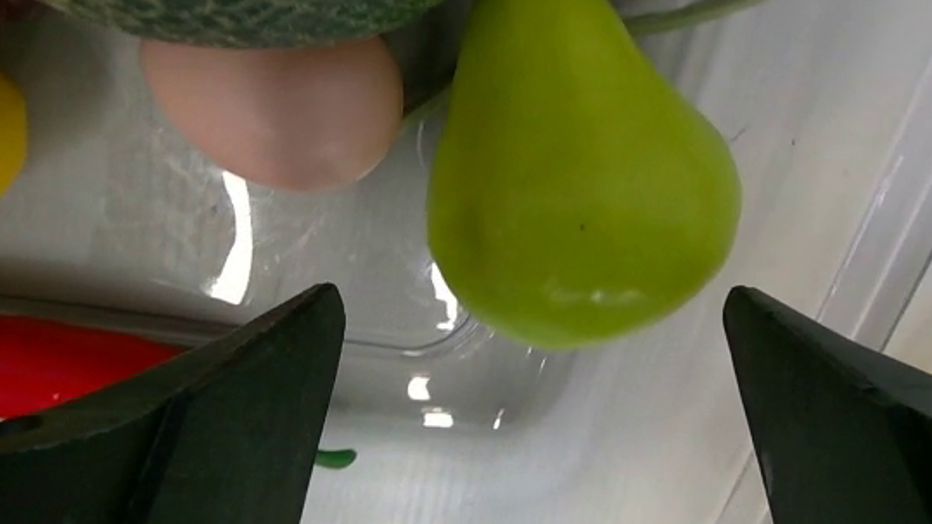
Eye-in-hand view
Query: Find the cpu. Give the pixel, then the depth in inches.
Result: I don't see any cpu in this image.
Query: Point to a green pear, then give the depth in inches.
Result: column 580, row 163, 5.4 inches
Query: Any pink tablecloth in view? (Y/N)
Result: N
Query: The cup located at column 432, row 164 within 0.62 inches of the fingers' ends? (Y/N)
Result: This photo doesn't show any cup.
